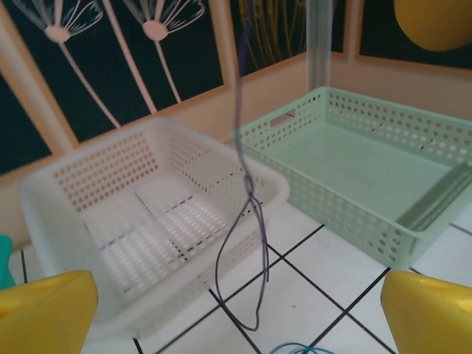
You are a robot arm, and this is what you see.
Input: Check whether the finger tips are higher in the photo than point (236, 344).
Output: Yes.
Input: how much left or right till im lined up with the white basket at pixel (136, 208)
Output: Left: 173 millimetres.
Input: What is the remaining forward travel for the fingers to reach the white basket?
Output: 360 millimetres.
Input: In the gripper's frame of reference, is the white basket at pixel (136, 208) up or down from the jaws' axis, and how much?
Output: Down: 198 millimetres.
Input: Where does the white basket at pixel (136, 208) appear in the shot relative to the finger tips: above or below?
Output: Above.
